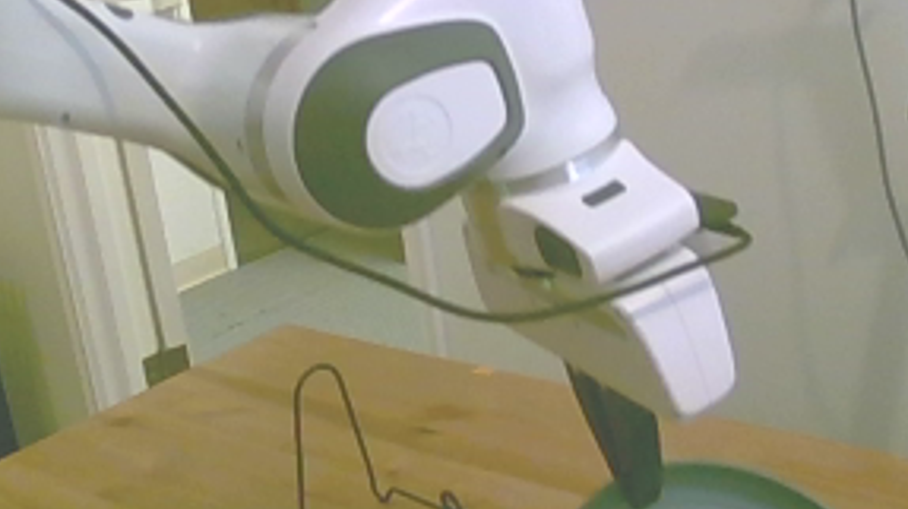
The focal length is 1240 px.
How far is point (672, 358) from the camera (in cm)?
56.5
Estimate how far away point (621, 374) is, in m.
0.612
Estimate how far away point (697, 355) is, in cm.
57.0
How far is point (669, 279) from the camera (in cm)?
56.7
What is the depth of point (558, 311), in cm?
64.9
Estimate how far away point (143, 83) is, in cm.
58.7
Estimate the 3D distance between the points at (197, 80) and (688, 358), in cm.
26.8
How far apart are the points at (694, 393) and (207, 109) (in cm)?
26.6
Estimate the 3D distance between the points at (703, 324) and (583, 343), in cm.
8.5
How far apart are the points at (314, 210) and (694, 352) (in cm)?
18.5
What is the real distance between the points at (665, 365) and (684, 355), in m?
0.011
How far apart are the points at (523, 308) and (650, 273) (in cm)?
13.6
